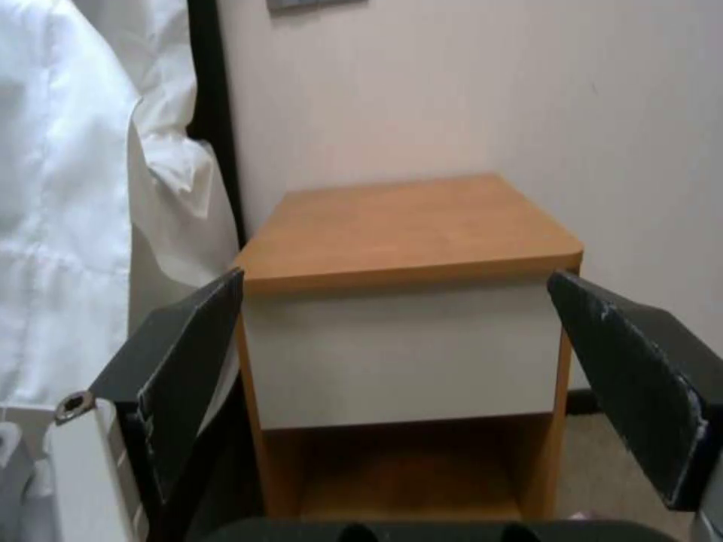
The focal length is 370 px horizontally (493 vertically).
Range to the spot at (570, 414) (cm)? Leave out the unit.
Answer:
83
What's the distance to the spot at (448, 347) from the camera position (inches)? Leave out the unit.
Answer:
16
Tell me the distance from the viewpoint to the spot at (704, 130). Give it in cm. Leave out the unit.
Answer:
66
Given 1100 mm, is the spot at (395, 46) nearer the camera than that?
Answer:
yes
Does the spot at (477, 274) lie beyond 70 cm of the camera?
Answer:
no
